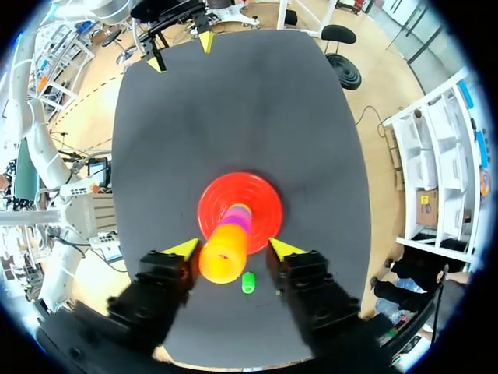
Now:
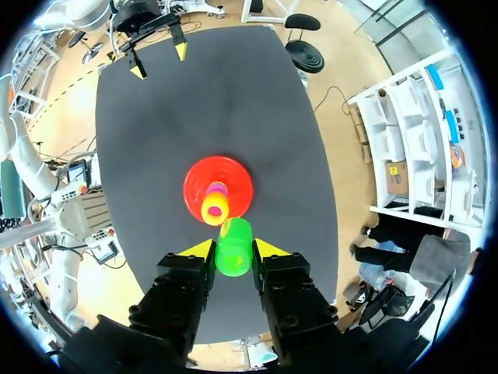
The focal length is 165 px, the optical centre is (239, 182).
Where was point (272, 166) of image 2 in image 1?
[307, 190]
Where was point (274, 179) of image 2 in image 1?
[307, 206]
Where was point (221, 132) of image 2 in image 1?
[250, 144]
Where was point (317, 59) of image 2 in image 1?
[354, 75]
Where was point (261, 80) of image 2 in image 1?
[299, 89]
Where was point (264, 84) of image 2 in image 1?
[302, 93]
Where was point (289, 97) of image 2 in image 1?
[330, 110]
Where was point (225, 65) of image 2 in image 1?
[259, 69]
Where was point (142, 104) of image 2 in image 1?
[164, 104]
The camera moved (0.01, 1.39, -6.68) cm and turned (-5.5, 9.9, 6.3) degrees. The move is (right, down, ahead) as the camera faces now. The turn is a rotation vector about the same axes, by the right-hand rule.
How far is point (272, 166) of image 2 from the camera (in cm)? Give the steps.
Same point in image 1: (307, 190)
Lens distortion: small
Corrected for the turn = (307, 190) rotated by (5.5, -9.9, -6.3) degrees = (275, 169)
Shift in x = 275 − 272 = 3 px, too small to triangulate
Depth ≈ 41.9 cm
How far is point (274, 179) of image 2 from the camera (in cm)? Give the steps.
Same point in image 1: (307, 206)
Lens distortion: small
Corrected for the turn = (307, 206) rotated by (5.5, -9.9, -6.3) degrees = (276, 184)
Shift in y = 184 − 179 = 5 px, too small to triangulate
Depth ≈ 42.1 cm
